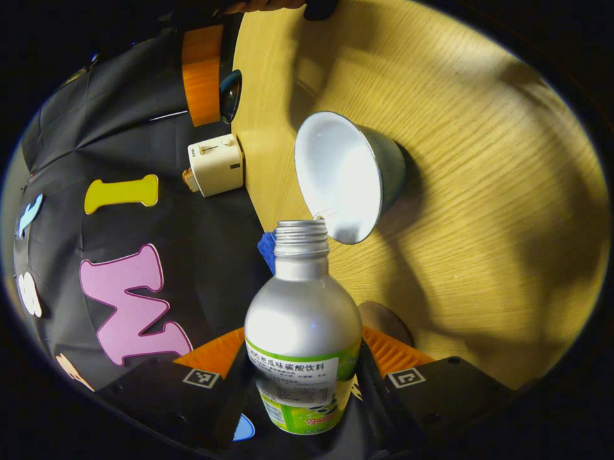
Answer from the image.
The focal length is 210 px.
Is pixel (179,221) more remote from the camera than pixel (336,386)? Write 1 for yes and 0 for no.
1
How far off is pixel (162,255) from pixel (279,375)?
It's about 57.6 cm.
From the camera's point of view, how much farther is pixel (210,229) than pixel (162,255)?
That's about 10.8 cm.
